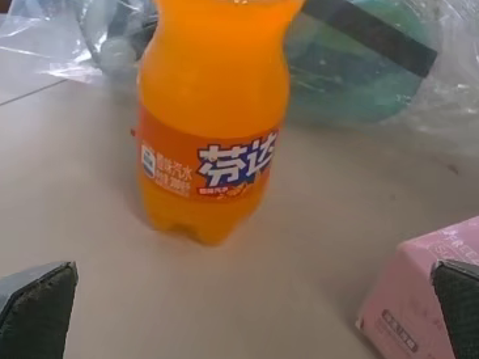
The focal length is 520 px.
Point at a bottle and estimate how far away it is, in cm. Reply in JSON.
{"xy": [215, 94], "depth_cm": 17.9}
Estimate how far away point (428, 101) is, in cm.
28.8
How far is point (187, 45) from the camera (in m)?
0.173
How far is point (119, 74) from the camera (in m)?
0.289
